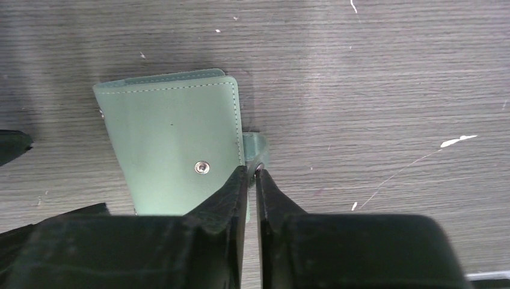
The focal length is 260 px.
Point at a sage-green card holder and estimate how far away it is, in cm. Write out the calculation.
Position in the image: (172, 115)
Endpoints: (117, 157), (239, 113)
Size in the image = sqrt((239 - 117)^2 + (157 - 113)^2) = 130 px
Real size: about 7.8 cm
Depth = focal length * real size / size in the image = 260 * 7.8 / 130 = 15.6 cm
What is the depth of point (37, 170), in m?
0.172
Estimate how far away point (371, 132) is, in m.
0.183
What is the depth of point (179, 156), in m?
0.154
